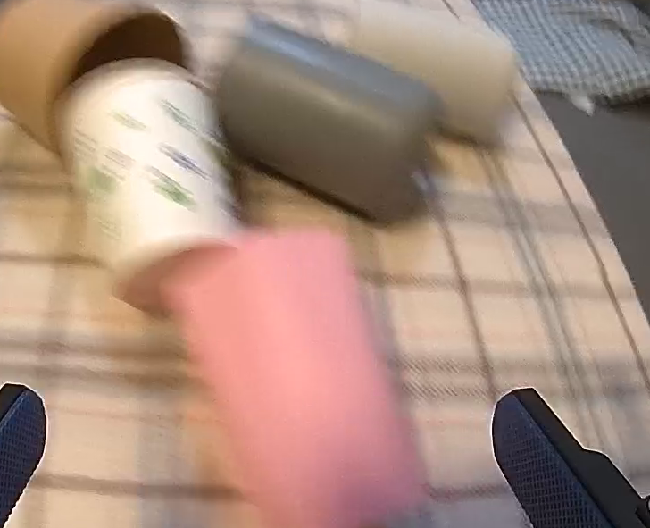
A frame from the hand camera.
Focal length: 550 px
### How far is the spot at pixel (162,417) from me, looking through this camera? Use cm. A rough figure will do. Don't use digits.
twenty centimetres

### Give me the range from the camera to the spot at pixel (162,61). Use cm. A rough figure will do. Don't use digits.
twenty-five centimetres

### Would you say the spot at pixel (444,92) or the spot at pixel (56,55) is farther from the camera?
the spot at pixel (444,92)

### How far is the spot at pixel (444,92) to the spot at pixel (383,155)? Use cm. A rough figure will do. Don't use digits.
nine centimetres

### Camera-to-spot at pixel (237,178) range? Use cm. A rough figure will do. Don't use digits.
twenty-eight centimetres

